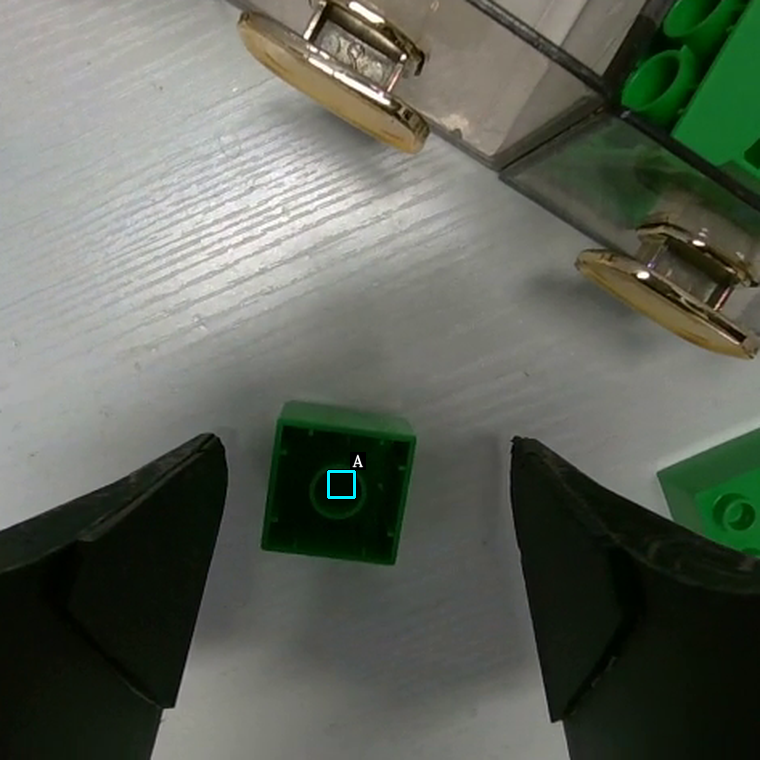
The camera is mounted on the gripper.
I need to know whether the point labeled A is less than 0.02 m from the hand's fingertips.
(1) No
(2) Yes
2

